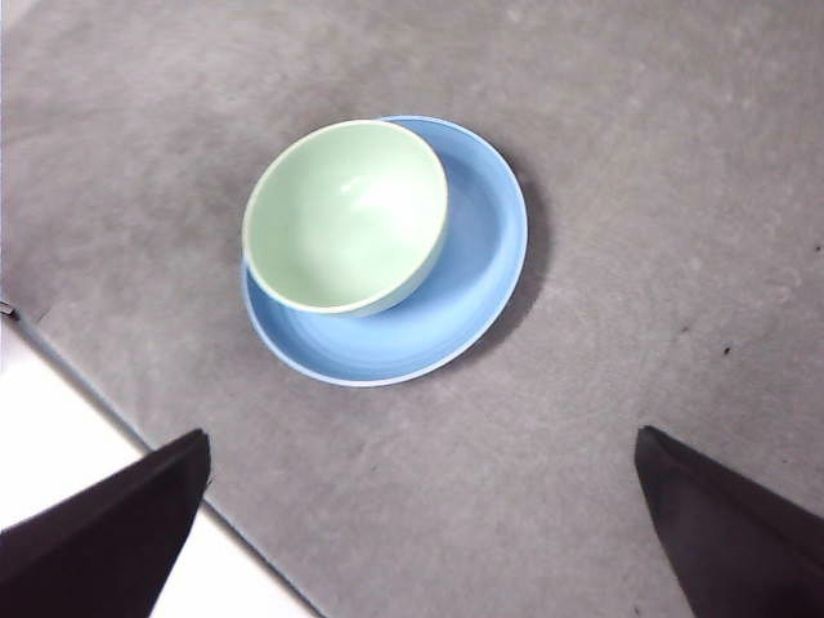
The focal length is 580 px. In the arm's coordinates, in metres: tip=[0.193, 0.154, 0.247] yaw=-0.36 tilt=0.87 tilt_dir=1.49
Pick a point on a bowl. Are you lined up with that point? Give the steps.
Bowl: pixel (344, 213)
Going straight down, the gripper lands at: (549, 535)
Gap right in the image ≈ -0.123 m
Gap up in the image ≈ 0.216 m
Image right, in the arm's axes = (cos(yaw), sin(yaw)) = (cos(-0.36), sin(-0.36)) = (0.936, -0.352)
Image up, in the arm's axes = (-sin(yaw), cos(yaw)) = (0.352, 0.936)
Move = gap right × image right + gap up × image up = -0.123 × (0.936, -0.352) + 0.216 × (0.352, 0.936) = (-0.039, 0.245) m
New position = tip + move = (0.193, 0.154) + (-0.039, 0.245) = (0.154, 0.399) m
Length of the move = √((-0.039)² + 0.245²) = 0.248 m
Lined up (within 0.02 m)? 0.248 ≥ 0.02, so no
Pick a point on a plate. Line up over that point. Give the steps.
Plate: pixel (484, 264)
Going straight down, the gripper lands at: (549, 535)
Gap right in the image ≈ -0.025 m
Gap up in the image ≈ 0.165 m
Image right, in the arm's axes = (cos(yaw), sin(yaw)) = (cos(-0.36), sin(-0.36)) = (0.936, -0.352)
Image up, in the arm's axes = (-sin(yaw), cos(yaw)) = (0.352, 0.936)
Move = gap right × image right + gap up × image up = -0.025 × (0.936, -0.352) + 0.165 × (0.352, 0.936) = (0.035, 0.163) m
New position = tip + move = (0.193, 0.154) + (0.035, 0.163) = (0.228, 0.317) m
Length of the move = √(0.035² + 0.163²) = 0.167 m
Lined up before the move (within 0.02 m)? 0.167 ≥ 0.02, so no
